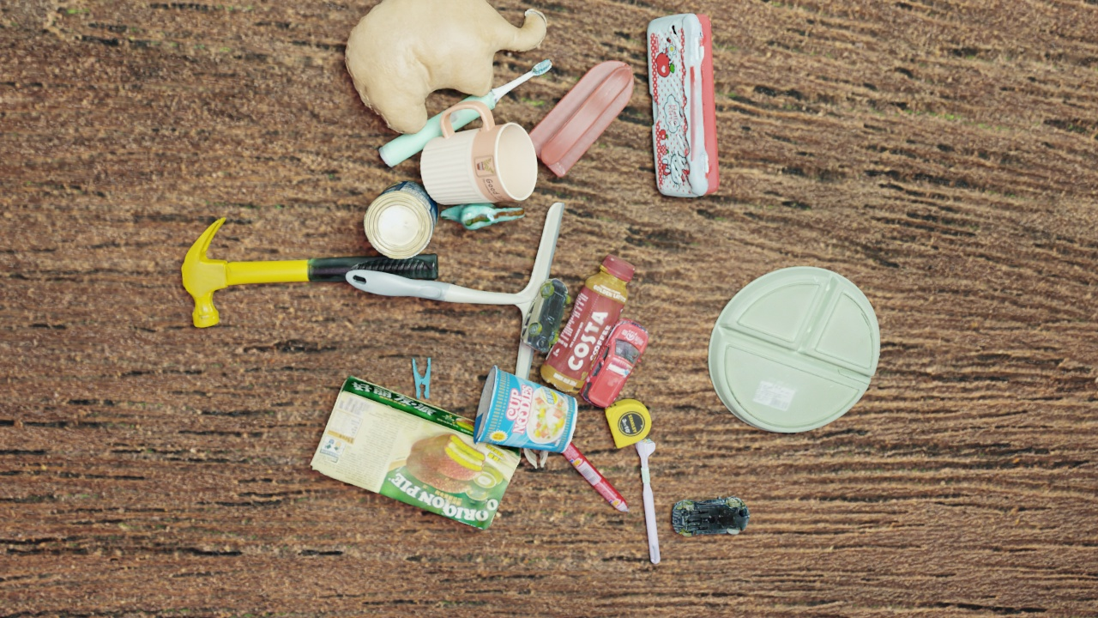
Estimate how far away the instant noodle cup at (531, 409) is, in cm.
96.2
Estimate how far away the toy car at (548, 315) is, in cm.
96.3
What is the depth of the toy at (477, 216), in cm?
91.2
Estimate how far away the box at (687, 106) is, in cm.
89.6
